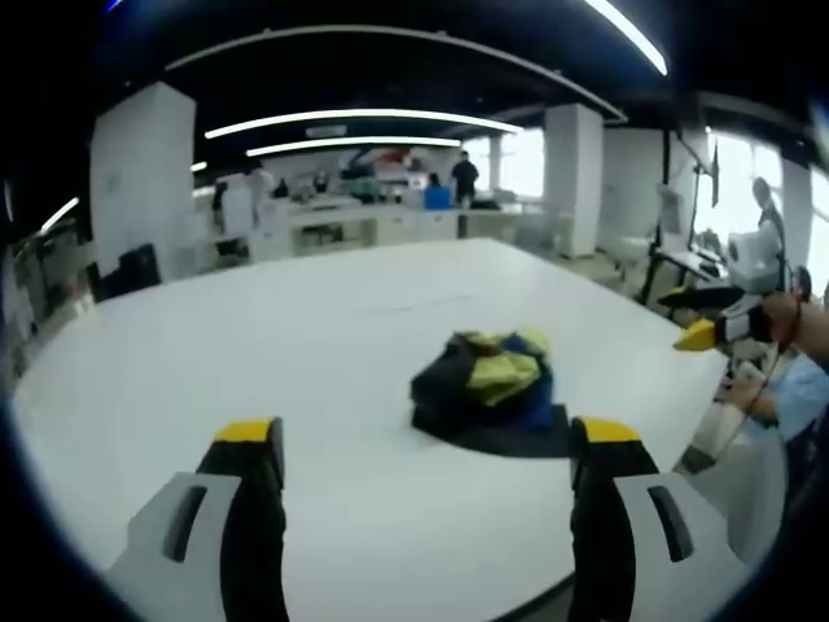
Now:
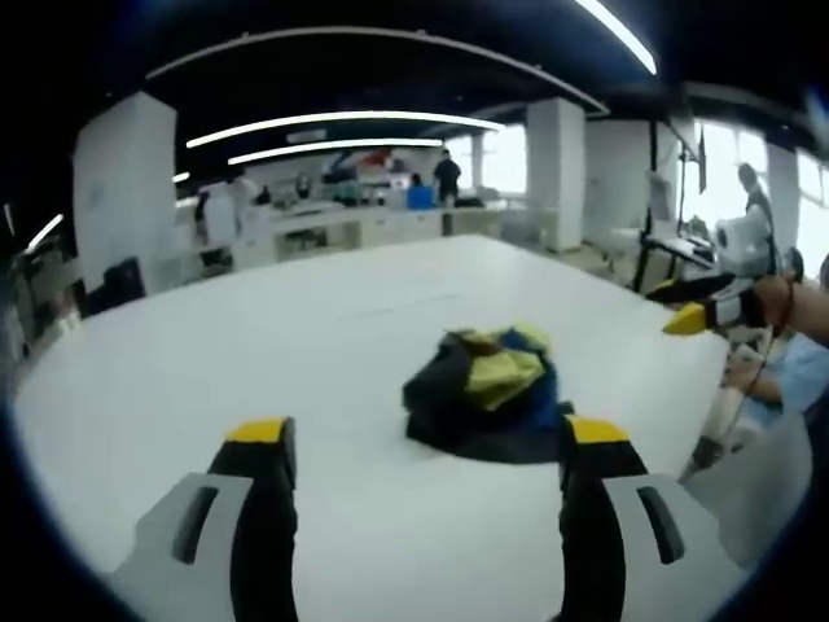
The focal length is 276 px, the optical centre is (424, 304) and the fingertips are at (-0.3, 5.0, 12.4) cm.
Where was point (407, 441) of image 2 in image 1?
[412, 431]
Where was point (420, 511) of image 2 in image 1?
[422, 494]
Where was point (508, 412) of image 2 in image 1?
[505, 409]
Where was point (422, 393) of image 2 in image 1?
[430, 387]
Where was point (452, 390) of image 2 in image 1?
[457, 386]
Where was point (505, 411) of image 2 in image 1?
[503, 408]
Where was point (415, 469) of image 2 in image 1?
[419, 458]
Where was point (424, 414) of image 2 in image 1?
[431, 407]
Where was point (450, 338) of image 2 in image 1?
[456, 339]
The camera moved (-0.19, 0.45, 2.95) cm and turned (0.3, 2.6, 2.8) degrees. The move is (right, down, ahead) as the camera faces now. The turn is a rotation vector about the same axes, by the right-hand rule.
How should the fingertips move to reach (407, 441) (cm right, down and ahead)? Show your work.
Same point in image 1: (412, 431)
Lens distortion: small
Without the rotation = (412, 431) rotated by (-0.3, -2.6, -2.8) degrees = (406, 434)
Disparity in y = 434 − 441 = -7 px, too small to triangulate
Depth ≈ 27.6 cm
Right of the camera ≈ -1.9 cm
Down from the camera ≈ 15.0 cm
From the fingertips = (right, down, depth) − fingertips = (-1.9, 15.0, 27.6) − (-0.3, 5.0, 12.4) = (-1.6, 10.0, 15.2) cm
Is that point where the fingertips would close? no
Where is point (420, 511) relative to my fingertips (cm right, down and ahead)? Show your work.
Same point in image 1: (422, 494)
Lens distortion: too large to triangulate
Depth ≈ 19.7 cm
Right of the camera ≈ -0.4 cm
Down from the camera ≈ 18.6 cm
From the fingertips = (right, down, depth) − fingertips = (-0.4, 18.6, 19.7) − (-0.3, 5.0, 12.4) = (-0.1, 13.6, 7.3) cm
Is that point where the fingertips would close? no
